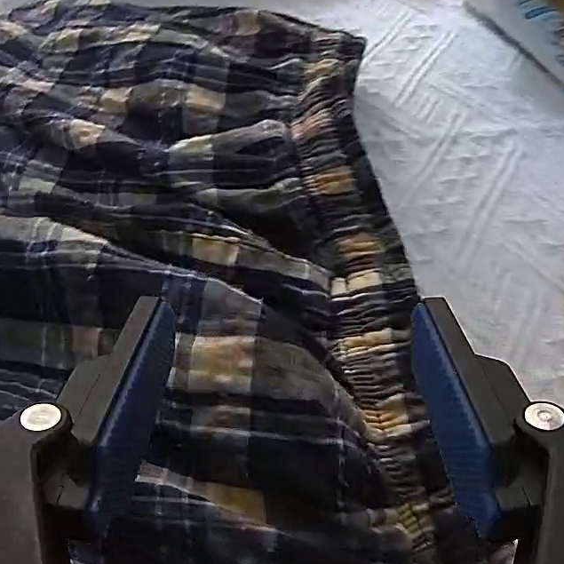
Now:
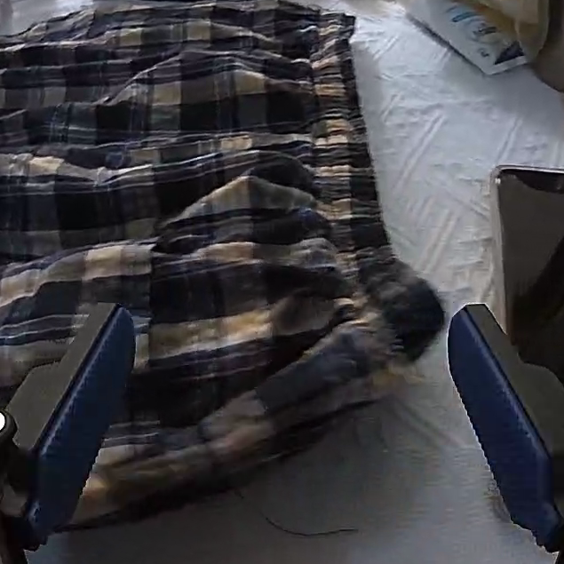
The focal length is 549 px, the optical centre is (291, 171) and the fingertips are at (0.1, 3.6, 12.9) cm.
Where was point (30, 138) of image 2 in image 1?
out of view
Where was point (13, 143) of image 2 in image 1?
out of view
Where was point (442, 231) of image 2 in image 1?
[525, 324]
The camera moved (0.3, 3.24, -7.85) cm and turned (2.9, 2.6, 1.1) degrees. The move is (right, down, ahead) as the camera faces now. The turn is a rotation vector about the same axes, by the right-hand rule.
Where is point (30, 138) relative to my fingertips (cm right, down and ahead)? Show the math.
In image 1: out of view, so can't triangulate
Depth by eye ≈ 28.2 cm
Right of the camera ≈ -14.6 cm
Down from the camera ≈ -1.9 cm
From the fingertips = (right, down, depth) - fingertips = (-14.6, -1.9, 28.2) - (0.1, 3.6, 12.9) = (-14.7, -5.5, 15.3) cm
Would closing now pinch that exact spot? no
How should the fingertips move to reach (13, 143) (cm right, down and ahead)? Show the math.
In image 1: out of view, so can't triangulate
Depth by eye ≈ 28.1 cm
Right of the camera ≈ -15.7 cm
Down from the camera ≈ -1.6 cm
From the fingertips = (right, down, depth) - fingertips = (-15.7, -1.6, 28.1) - (0.1, 3.6, 12.9) = (-15.8, -5.2, 15.2) cm
Would closing now pinch that exact spot? no
